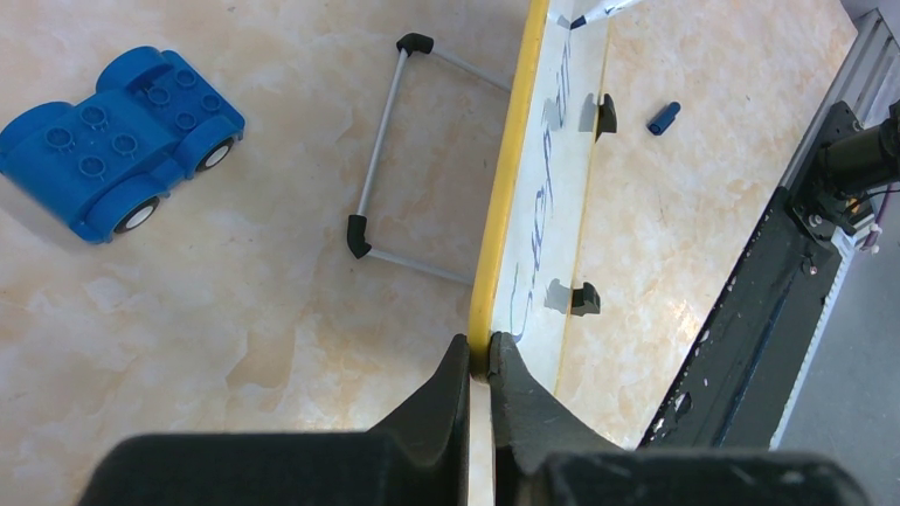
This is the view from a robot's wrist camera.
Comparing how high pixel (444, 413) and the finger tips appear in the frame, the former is lower.
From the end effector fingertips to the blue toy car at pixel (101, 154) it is 19.5 centimeters.
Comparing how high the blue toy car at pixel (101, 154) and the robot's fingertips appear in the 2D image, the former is higher.
